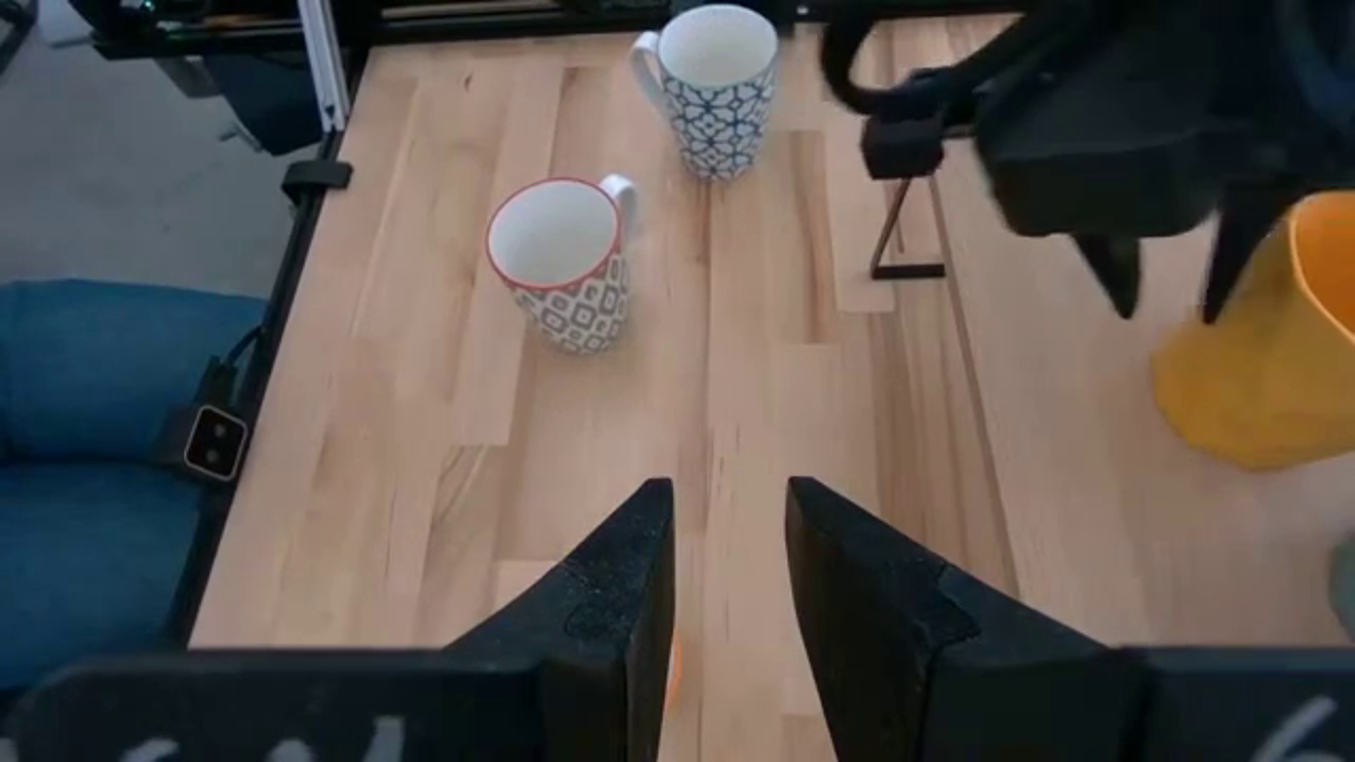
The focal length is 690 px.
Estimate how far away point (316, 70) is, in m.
0.610
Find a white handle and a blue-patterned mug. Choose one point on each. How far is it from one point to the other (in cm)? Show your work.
White handle: pixel (646, 45), depth ~ 49.8 cm
Blue-patterned mug: pixel (712, 49), depth ~ 50.1 cm
Difference in the image plane ~ 4.8 cm
Depth difference = 50.1 - 49.8 = 0.3 cm
Total distance = sqrt(difference in the image plane**2 + depth difference**2) = sqrt(4.8**2 + 0.3**2) = 4.8 cm
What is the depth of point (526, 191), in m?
0.438
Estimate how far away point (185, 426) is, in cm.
44.6
